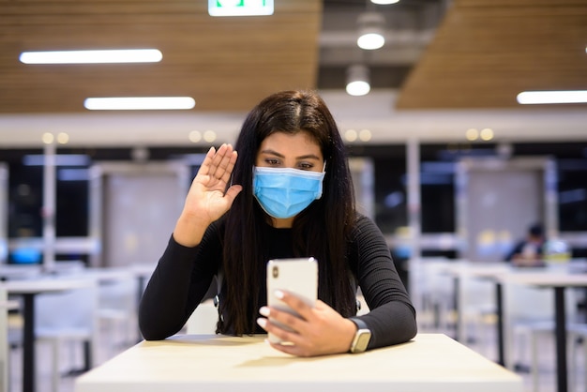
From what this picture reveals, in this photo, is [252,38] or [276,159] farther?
[252,38]

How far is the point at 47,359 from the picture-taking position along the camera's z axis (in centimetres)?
652

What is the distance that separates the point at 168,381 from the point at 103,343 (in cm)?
688

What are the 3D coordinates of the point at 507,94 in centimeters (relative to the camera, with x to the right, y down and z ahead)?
(249, -118, 733)

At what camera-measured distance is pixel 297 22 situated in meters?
4.73

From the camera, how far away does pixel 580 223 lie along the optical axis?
11.4 m

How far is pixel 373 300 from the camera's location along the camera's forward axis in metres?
1.66

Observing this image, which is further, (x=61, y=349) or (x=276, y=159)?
(x=61, y=349)

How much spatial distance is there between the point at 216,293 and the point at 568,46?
14.7 feet

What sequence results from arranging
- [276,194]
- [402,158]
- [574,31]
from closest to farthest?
[276,194] → [574,31] → [402,158]

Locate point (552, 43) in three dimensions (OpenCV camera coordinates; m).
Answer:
(2.19, -1.29, 5.33)

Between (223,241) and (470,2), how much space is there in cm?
322

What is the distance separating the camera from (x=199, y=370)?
1.14 m

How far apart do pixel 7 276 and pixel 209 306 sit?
4.96 m

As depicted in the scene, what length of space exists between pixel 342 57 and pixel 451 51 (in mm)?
2990

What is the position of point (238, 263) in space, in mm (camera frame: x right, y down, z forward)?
(-154, 189, 1773)

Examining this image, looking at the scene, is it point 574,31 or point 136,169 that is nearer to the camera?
point 574,31

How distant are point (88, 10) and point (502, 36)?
125 inches

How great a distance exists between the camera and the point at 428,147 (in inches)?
425

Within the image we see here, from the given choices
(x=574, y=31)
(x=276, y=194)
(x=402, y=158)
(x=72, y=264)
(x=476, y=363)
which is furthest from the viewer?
(x=402, y=158)

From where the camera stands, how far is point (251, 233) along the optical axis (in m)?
1.79

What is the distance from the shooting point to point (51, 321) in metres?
4.86

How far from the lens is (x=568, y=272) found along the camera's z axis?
624 centimetres
